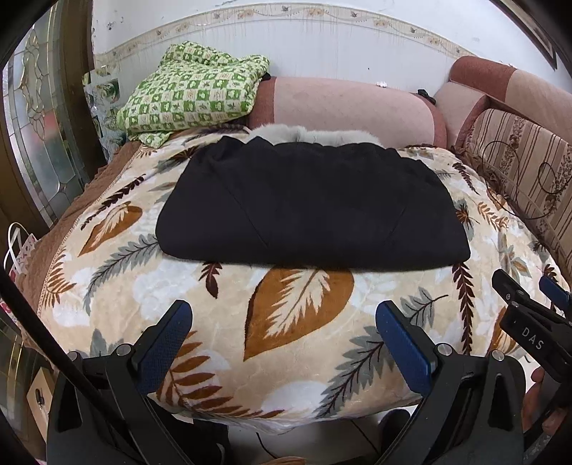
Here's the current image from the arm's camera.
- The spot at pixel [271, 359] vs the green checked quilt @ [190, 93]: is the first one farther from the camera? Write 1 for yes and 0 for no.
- 0
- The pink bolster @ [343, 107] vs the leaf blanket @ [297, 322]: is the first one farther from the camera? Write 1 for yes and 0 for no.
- 1
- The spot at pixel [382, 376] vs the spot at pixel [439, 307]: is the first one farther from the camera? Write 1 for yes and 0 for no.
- 0
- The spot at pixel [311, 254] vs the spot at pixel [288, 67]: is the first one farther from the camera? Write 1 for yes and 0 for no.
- 0
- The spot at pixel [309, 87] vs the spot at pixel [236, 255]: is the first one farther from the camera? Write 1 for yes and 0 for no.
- 1
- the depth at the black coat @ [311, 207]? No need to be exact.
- 25cm.
